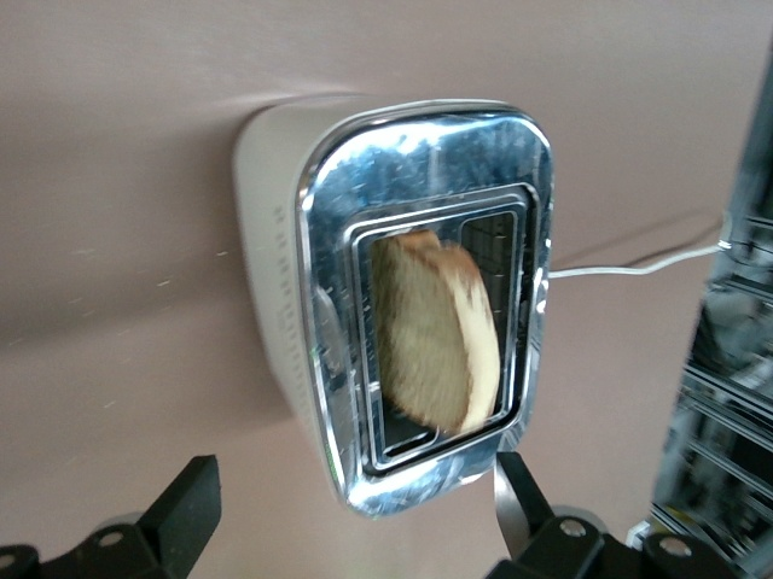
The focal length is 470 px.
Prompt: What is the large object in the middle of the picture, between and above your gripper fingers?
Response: A toaster

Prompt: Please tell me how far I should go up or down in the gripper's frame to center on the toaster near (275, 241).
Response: Up: 7.6 centimeters.

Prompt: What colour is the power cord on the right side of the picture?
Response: White

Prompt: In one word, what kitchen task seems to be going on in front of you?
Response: Toasting

